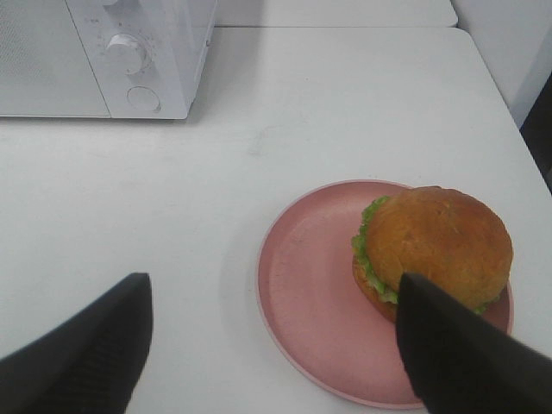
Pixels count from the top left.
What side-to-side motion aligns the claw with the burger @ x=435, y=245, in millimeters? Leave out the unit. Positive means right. 114
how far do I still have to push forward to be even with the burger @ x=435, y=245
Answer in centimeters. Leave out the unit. 16
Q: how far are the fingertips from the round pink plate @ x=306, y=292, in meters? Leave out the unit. 0.26
